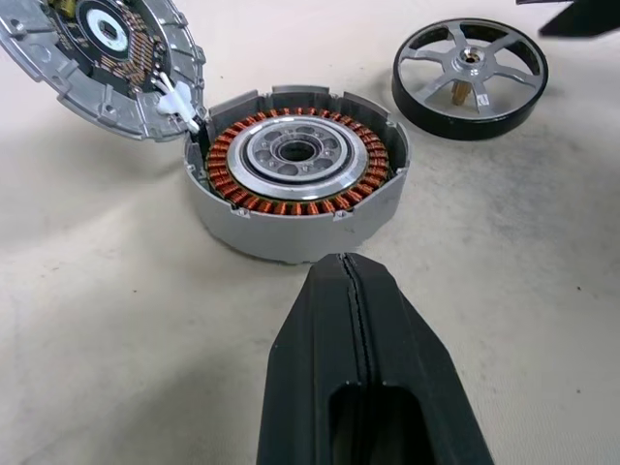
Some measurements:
Operator: I need to know which of pixel <598, 208> and pixel <554, 397> is farther from the camera. Reply in plain English.
Robot: Pixel <598, 208> lies farther out.
Operator: Please determine how far apart pixel <380, 177> and pixel <302, 304> are. No need to be exact. Reply in plain English.
Robot: 9 cm or so.
Operator: Range to pixel <380, 177>? No need to be exact. Reply in plain English.
Robot: It's about 16 cm away.
Operator: Report the depth value at pixel <256, 319>. No need to be exact. Reply in plain English.
Robot: Roughly 14 cm.
Operator: Pixel <30, 322> vs pixel <150, 191>, which is nearer the lens? Reply in plain English.
Robot: I'd say pixel <30, 322>.
Operator: Checking: how far is pixel <302, 304> from my camera right now? No need to be exact. Reply in plain English.
Robot: Roughly 8 cm.
